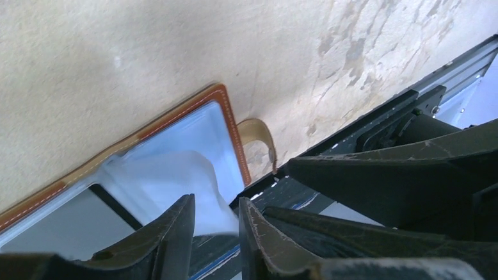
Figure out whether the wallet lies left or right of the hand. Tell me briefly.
Should be left.
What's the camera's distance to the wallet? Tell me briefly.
About 15.4 cm.
